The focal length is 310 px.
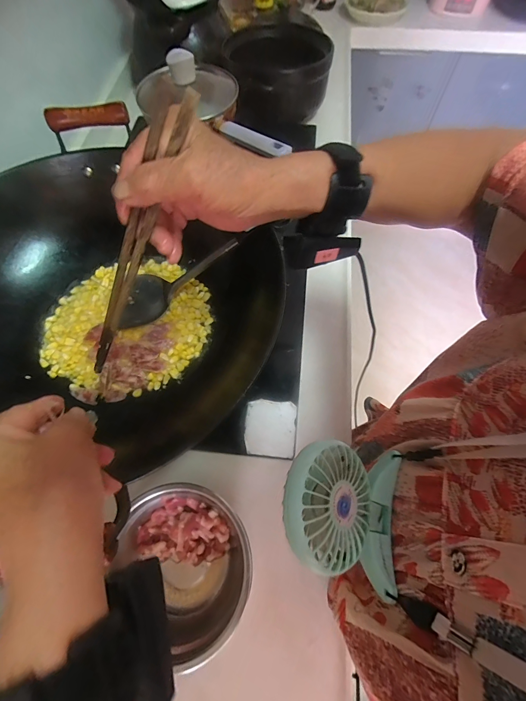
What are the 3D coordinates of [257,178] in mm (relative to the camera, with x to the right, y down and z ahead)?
(-4, -116, 210)

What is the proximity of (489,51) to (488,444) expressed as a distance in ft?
4.408

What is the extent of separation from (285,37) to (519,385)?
0.892 m

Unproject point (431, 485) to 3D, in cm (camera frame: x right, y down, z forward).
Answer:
(11.1, 8.9, 20.5)

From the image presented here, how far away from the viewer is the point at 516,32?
0.882 m

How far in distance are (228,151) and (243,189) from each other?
2.4 centimetres

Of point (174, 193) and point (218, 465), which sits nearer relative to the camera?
point (174, 193)

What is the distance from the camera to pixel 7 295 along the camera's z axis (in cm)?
42.5

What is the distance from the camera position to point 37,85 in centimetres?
71.0

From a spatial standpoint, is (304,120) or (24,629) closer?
(24,629)

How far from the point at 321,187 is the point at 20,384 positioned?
0.421 meters

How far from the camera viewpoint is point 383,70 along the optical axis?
1.007 meters

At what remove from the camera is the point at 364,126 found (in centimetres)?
123.5

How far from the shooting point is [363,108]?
1.157m

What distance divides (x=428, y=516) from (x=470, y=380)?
9.4 cm

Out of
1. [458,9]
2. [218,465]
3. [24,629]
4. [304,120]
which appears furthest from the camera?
[458,9]

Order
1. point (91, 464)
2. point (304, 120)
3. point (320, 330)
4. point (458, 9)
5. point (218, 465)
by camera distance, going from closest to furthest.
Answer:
1. point (91, 464)
2. point (218, 465)
3. point (320, 330)
4. point (304, 120)
5. point (458, 9)

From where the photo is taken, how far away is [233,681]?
358mm

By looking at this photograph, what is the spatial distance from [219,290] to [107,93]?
723mm

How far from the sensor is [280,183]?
22.0 cm

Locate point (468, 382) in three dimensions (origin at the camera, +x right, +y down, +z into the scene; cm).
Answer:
(14.0, 2.2, 21.1)

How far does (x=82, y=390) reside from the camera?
405 millimetres

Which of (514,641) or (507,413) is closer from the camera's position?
(514,641)
